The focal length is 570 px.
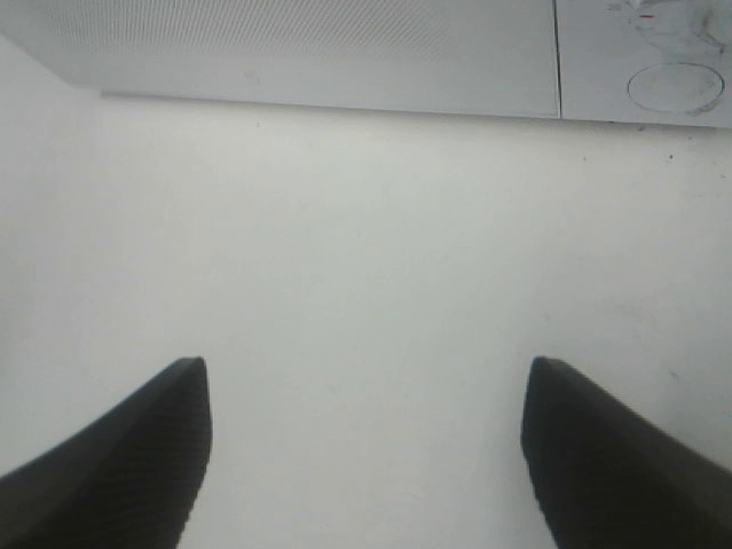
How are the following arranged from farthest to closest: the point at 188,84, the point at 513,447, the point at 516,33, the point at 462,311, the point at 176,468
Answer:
the point at 188,84
the point at 462,311
the point at 513,447
the point at 516,33
the point at 176,468

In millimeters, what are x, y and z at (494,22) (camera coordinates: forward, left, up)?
(233, -53, 104)

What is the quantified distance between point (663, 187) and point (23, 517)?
0.943 feet

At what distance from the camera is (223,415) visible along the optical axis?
0.317 meters

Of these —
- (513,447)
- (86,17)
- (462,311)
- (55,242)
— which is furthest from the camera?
(55,242)

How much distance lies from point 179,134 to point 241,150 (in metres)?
0.054

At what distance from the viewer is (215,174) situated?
370 mm

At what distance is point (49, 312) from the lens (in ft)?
1.249

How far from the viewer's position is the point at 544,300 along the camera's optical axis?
0.917 ft

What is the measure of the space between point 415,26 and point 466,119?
0.085m

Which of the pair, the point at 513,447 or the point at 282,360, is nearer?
the point at 513,447

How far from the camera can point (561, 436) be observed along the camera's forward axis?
0.336 feet

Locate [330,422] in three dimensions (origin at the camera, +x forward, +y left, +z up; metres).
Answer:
(0.296, 0.018, -0.075)

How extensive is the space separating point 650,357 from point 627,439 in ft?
0.629

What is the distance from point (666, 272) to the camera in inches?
10.46

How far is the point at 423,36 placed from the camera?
0.254 metres

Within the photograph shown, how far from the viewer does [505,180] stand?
30.5cm

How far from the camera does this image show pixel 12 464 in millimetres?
354

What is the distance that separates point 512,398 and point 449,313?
2.00 inches

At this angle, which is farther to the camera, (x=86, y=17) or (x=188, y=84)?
(x=188, y=84)

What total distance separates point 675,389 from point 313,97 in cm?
24.3

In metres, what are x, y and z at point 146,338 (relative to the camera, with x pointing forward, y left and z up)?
(0.349, 0.133, -0.039)

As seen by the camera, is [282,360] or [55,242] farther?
[55,242]
